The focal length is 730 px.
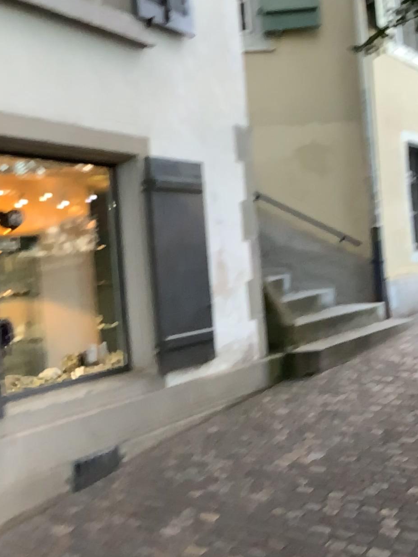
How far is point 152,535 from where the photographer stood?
135 inches

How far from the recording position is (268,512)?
3.58m

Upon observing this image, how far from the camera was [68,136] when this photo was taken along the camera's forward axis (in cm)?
427

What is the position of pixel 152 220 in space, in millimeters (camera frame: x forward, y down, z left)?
(4879, -388, 376)

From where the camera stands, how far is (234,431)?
4.91 m

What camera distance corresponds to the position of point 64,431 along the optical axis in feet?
13.3

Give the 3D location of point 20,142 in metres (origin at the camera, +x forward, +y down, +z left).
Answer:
(4.07, -0.76, 1.05)

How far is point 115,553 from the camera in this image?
328 centimetres

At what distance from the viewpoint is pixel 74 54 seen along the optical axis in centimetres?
433

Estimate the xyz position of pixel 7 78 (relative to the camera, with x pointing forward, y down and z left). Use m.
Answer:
(3.87, -1.07, 1.08)

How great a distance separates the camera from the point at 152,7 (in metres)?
4.86

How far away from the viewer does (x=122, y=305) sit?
15.8 feet
